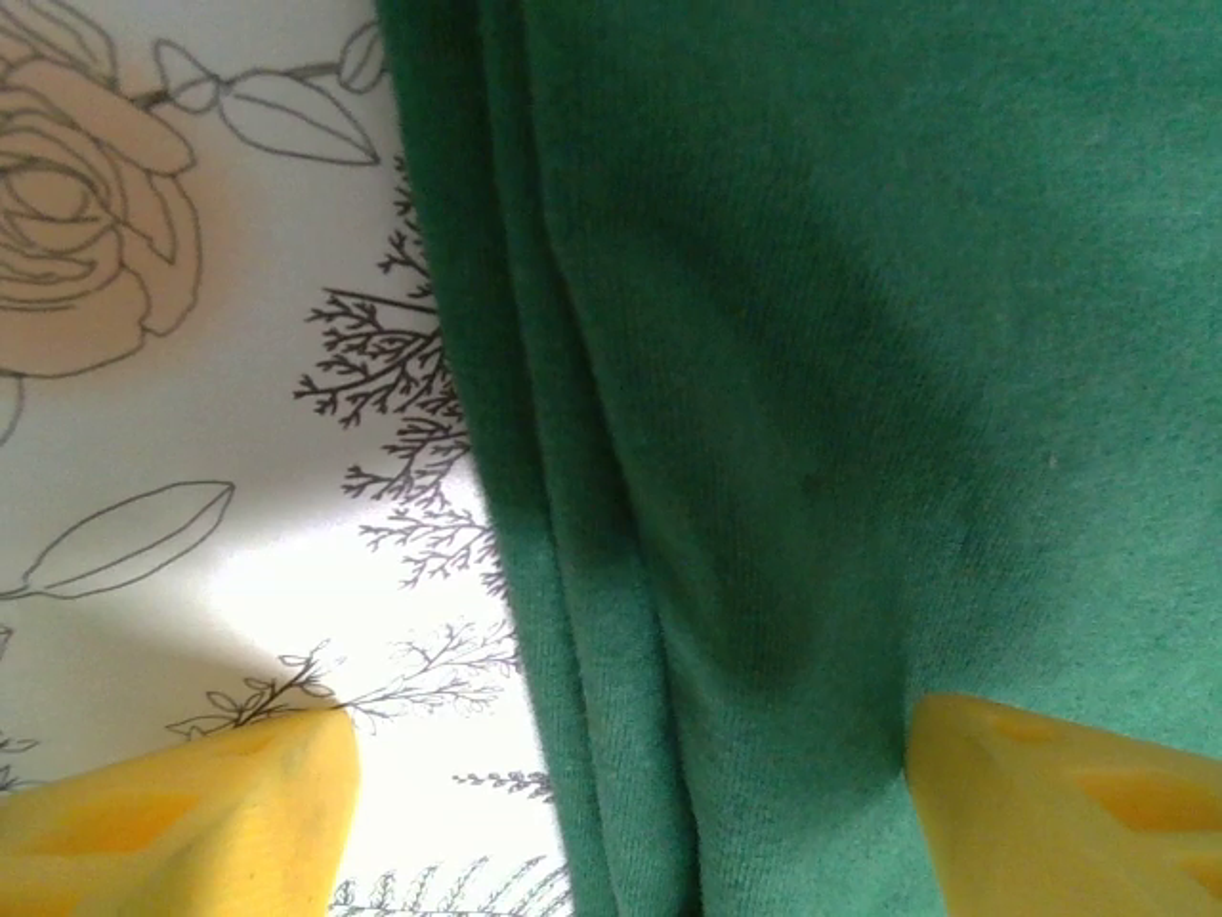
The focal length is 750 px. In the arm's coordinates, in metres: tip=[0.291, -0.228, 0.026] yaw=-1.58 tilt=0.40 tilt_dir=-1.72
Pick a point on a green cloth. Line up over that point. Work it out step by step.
Green cloth: at (860, 381)
Going straight down, the gripper lands at: (631, 731)
Gap right in the picture ≈ 0.025 m
Gap up in the picture ≈ 0.045 m
Picture right, in the arm's axes = (cos(yaw), sin(yaw)) = (cos(-1.58), sin(-1.58)) = (-0.009, -1.000)
Picture up, in the arm's axes = (-sin(yaw), cos(yaw)) = (1.000, -0.009)
Move = gap right · picture right + gap up · picture up = 0.025 · (-0.009, -1.000) + 0.045 · (1.000, -0.009) = (0.045, -0.025) m
Target = tip + move = (0.291, -0.228) + (0.045, -0.025) = (0.336, -0.253) m
Length of the move = √(0.045² + (-0.025)²) = 0.051 m
Lined up before the move (within 0.02 m)? 0.051 ≥ 0.02, so no
